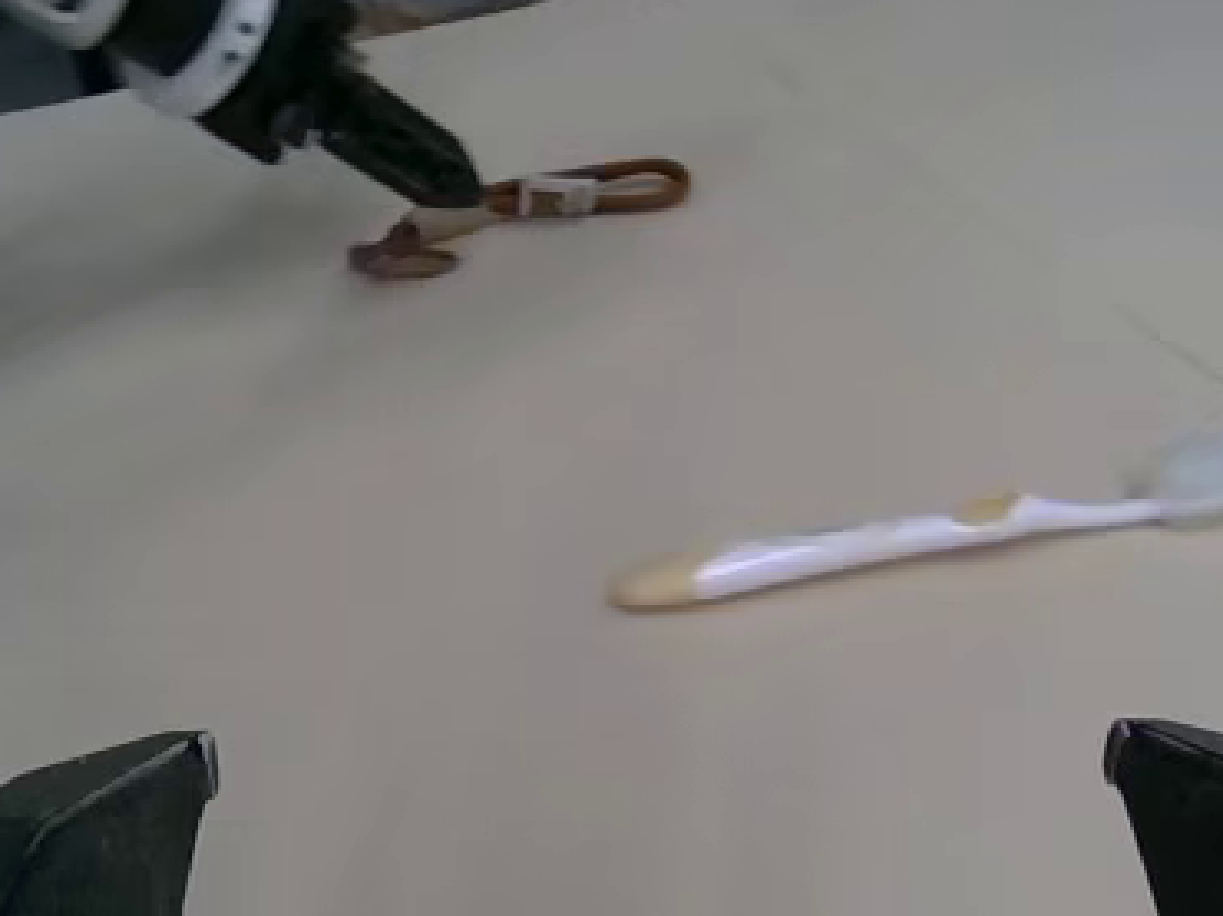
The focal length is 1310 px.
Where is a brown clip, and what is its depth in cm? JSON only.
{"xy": [649, 180], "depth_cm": 51.8}
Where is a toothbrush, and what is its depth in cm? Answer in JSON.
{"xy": [1208, 477], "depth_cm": 35.4}
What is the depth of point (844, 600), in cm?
33.7
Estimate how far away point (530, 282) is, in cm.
48.1
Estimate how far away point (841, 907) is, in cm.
26.6
